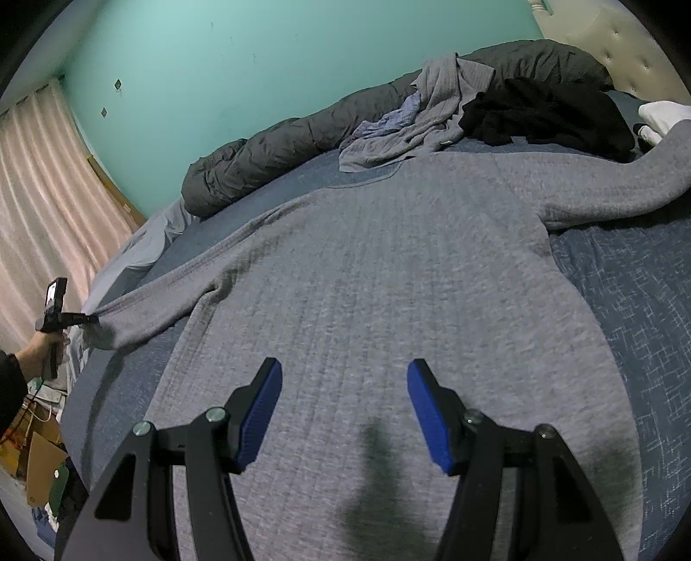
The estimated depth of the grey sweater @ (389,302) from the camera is 22.8cm.
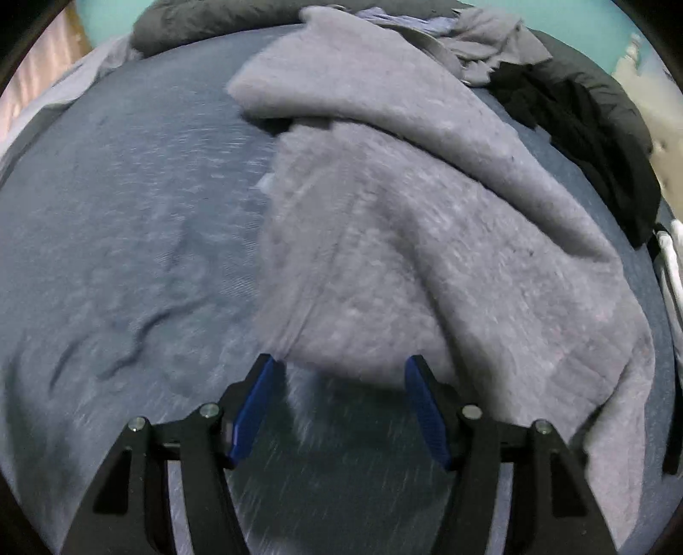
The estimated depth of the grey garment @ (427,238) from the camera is 10.4cm.
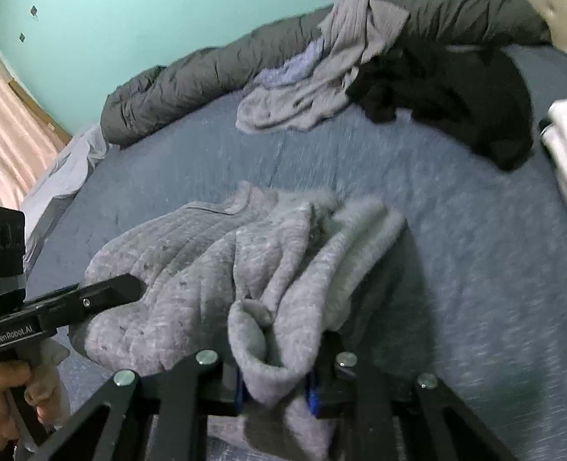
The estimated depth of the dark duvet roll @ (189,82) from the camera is 82.8cm.
